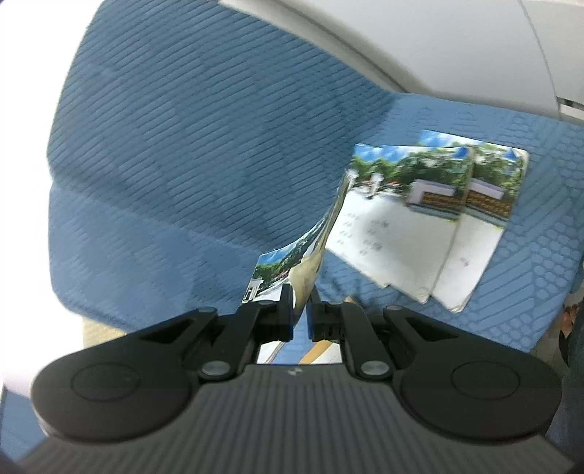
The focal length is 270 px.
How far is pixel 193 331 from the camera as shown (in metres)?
0.07

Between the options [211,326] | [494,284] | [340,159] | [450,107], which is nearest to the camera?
[211,326]

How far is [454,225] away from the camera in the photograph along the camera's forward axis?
0.24m

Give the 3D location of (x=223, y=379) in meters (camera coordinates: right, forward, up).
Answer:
(-0.015, 0.054, -0.034)

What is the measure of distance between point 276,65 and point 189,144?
0.477ft

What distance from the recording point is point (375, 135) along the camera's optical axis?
0.35 m

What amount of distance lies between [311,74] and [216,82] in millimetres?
116

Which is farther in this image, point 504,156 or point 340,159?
point 340,159

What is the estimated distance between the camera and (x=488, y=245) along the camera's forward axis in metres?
0.20

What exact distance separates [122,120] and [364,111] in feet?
1.05

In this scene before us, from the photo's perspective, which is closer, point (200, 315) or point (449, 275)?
point (200, 315)

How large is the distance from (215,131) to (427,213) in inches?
10.48

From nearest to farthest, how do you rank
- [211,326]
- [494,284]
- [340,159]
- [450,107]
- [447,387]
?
[447,387], [211,326], [494,284], [450,107], [340,159]

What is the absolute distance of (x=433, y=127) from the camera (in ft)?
0.91

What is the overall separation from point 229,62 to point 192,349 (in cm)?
30.6

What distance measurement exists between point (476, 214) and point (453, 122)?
118 millimetres

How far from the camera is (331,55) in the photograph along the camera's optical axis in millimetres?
282

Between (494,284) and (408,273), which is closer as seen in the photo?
(494,284)

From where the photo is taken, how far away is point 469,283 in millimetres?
210

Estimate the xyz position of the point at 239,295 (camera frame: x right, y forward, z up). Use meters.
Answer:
(-0.083, 0.440, -0.112)

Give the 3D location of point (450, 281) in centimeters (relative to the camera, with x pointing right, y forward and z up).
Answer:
(16.1, 22.9, -5.2)

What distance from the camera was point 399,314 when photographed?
0.08m

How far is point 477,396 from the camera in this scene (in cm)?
4.0
